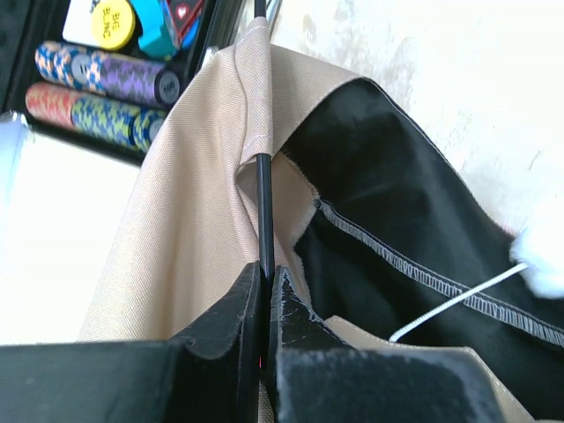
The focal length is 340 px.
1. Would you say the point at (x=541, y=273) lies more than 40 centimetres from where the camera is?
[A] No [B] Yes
A
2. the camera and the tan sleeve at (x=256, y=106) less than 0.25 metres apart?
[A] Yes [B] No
A
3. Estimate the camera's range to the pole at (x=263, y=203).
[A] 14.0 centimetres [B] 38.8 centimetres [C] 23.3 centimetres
A
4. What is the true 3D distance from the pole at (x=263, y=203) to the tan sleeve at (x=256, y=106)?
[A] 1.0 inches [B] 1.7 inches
B
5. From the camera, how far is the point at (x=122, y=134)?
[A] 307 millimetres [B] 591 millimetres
A
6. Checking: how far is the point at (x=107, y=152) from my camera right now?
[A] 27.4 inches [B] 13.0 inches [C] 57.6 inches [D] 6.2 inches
B
